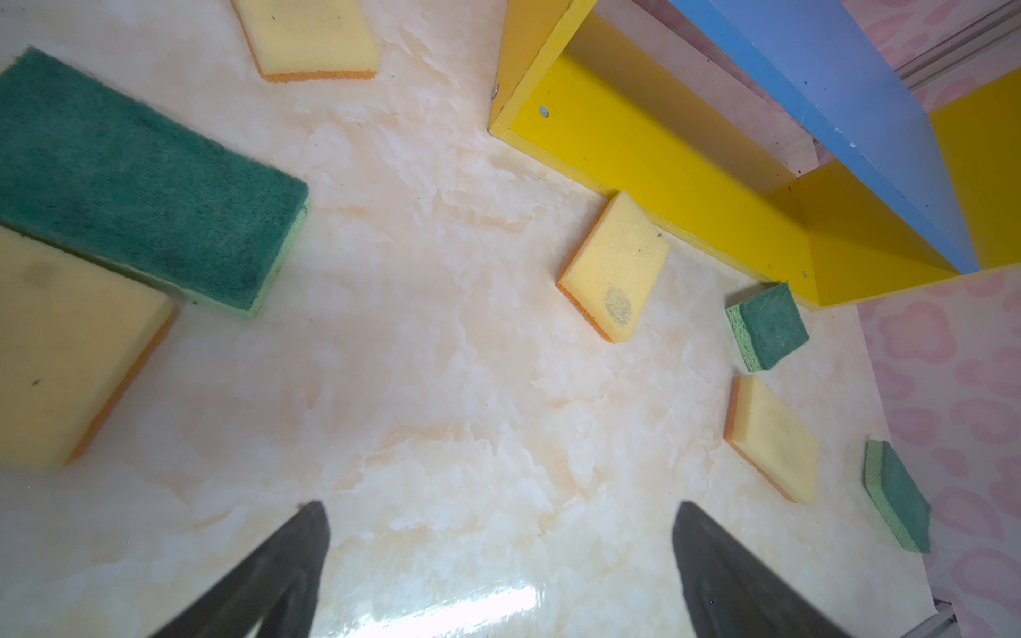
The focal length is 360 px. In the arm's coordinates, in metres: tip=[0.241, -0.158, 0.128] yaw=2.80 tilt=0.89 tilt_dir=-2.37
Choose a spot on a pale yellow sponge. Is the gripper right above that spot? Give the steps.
Pale yellow sponge: at (608, 280)
Spot straight below the gripper: (387, 481)
Offset right in the image ~ 0.155 m
Offset up in the image ~ 0.131 m
Image right, in the arm's axes = (cos(yaw), sin(yaw)) = (cos(2.80), sin(2.80)) = (-0.942, 0.335)
Image up, in the arm's axes = (-sin(yaw), cos(yaw)) = (-0.335, -0.942)
Move = offset right * image right + offset up * image up = 0.155 * (-0.942, 0.335) + 0.131 * (-0.335, -0.942) = (-0.190, -0.071) m
New position = tip + move = (0.241, -0.158) + (-0.190, -0.071) = (0.051, -0.229) m
Length of the move = sqrt((-0.190)**2 + (-0.071)**2) = 0.203 m
Lined up (within 0.02 m)? 0.203 >= 0.02, so no
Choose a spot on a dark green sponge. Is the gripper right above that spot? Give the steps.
Dark green sponge: at (118, 187)
Spot straight below the gripper: (387, 481)
Offset right in the image ~ -0.128 m
Offset up in the image ~ 0.118 m
Image right, in the arm's axes = (cos(yaw), sin(yaw)) = (cos(2.80), sin(2.80)) = (-0.942, 0.335)
Image up, in the arm's axes = (-sin(yaw), cos(yaw)) = (-0.335, -0.942)
Move = offset right * image right + offset up * image up = -0.128 * (-0.942, 0.335) + 0.118 * (-0.335, -0.942) = (0.081, -0.154) m
New position = tip + move = (0.241, -0.158) + (0.081, -0.154) = (0.322, -0.312) m
Length of the move = sqrt(0.081**2 + (-0.154)**2) = 0.174 m
Lined up (within 0.02 m)? 0.174 >= 0.02, so no
